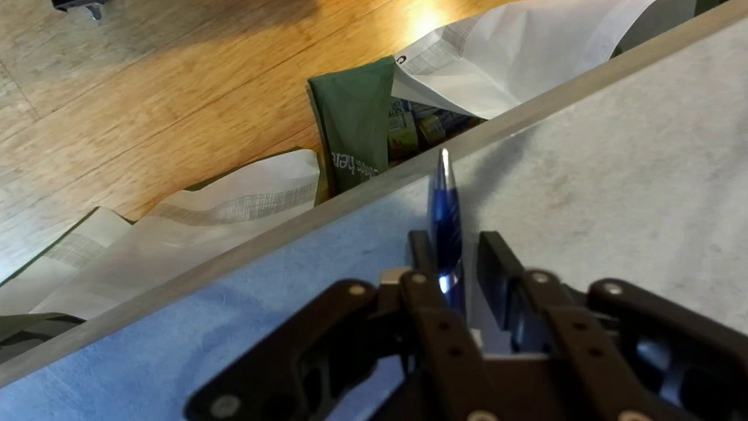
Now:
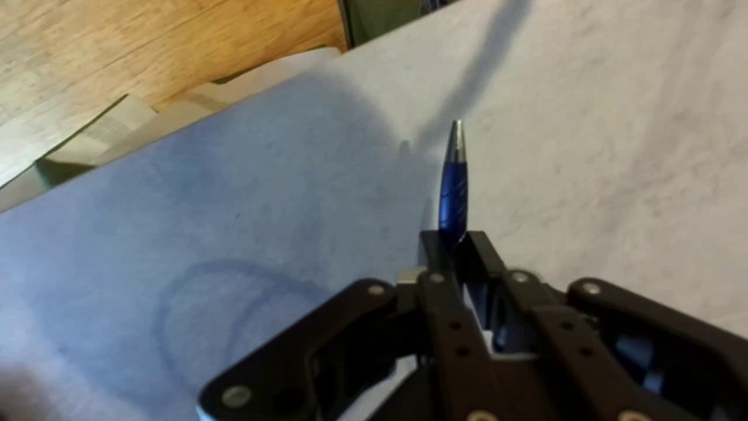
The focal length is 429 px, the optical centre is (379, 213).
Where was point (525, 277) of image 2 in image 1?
on the gripper
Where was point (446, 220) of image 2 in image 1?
moved
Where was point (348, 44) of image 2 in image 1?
[323, 143]
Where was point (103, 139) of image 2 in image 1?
[68, 259]
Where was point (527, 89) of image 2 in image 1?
hidden
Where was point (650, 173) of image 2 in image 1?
hidden
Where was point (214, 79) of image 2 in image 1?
[188, 186]
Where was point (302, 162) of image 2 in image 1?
hidden
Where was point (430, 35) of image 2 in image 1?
[389, 217]
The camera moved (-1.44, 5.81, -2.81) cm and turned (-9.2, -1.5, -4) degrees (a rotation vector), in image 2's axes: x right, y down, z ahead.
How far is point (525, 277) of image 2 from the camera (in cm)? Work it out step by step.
Match in image 1: it moves with the camera, so can't triangulate
Depth by eye ≈ 12.7 cm
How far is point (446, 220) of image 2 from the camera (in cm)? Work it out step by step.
Match in image 1: it moved, so can't triangulate
Depth by eye ≈ 17.2 cm
